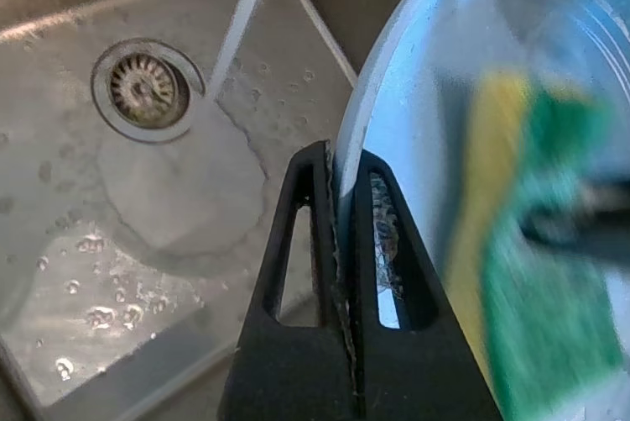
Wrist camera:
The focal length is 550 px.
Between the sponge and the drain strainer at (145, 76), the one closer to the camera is the sponge.
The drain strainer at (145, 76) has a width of 9.9 cm.
